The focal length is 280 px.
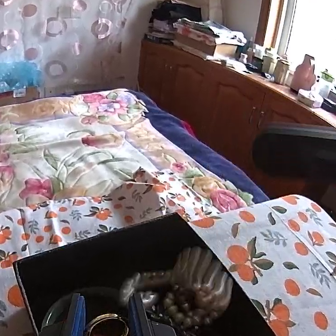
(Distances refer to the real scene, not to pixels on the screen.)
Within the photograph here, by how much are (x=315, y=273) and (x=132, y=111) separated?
3.589 feet

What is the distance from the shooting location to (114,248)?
0.184 metres

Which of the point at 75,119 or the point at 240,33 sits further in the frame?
the point at 240,33

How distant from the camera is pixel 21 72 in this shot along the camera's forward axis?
1.582 m

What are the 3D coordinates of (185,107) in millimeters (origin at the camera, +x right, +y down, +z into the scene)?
(123, -408, 1874)

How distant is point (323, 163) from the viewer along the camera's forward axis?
0.295 feet

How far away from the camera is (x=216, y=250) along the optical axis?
0.268 meters

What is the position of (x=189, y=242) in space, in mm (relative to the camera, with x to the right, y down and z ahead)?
(16, 54, 202)

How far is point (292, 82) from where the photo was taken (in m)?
1.451

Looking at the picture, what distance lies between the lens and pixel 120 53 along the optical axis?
1.978 m

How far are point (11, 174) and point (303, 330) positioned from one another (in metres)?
0.803

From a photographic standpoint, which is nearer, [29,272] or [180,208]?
[29,272]

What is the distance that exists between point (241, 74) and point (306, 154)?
1503 mm

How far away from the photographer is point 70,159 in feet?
2.792

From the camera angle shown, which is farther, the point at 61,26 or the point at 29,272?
the point at 61,26

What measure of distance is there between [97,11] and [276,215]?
1.881 metres

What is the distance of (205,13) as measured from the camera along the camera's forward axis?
185.1 cm
